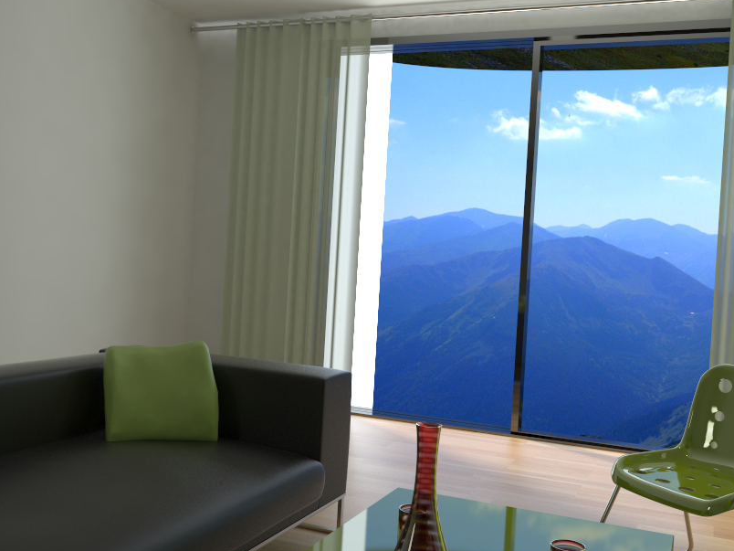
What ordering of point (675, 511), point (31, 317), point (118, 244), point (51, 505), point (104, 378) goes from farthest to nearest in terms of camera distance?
1. point (118, 244)
2. point (31, 317)
3. point (675, 511)
4. point (104, 378)
5. point (51, 505)

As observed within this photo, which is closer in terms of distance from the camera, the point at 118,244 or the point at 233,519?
the point at 233,519

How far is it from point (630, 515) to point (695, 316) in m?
7.45

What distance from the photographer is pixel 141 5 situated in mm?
5209

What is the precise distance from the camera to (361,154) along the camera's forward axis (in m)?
5.18

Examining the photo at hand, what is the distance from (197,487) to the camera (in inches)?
92.0

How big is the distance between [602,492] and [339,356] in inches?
78.2

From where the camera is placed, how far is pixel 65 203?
472 centimetres

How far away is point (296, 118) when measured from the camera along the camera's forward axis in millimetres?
5360

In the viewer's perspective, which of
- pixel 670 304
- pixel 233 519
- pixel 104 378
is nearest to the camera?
pixel 233 519

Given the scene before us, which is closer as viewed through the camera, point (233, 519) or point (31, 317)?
point (233, 519)

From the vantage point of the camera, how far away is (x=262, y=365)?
3019 millimetres

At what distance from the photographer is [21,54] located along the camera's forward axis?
4.36 m

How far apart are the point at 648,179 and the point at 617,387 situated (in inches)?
109

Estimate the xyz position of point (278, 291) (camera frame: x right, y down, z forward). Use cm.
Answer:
(-59, 10, 544)

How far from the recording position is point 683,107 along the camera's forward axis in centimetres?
1033

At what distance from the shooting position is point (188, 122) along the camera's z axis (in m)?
5.75

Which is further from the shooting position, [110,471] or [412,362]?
[412,362]

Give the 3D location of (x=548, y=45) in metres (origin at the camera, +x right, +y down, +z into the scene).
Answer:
(1.10, -1.40, 4.89)

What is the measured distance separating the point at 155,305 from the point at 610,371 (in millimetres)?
7024

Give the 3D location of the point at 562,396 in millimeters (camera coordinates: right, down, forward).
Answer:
(2639, 1623, 10888)

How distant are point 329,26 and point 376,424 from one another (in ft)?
8.52

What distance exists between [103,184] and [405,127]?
21.6 feet
